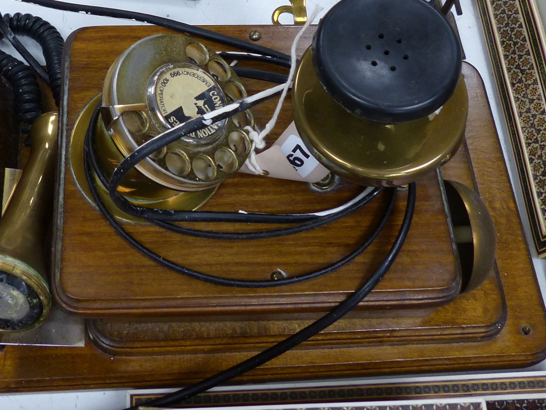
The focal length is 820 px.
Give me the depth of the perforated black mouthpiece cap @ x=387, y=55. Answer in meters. ~0.344 m.
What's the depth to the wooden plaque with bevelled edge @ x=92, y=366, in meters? ~0.536 m.
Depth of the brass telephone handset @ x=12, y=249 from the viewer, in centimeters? ~47.6 cm.
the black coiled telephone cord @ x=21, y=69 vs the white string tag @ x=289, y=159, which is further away The black coiled telephone cord.
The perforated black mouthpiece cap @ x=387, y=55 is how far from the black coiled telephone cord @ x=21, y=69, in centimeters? ~32.3 cm.
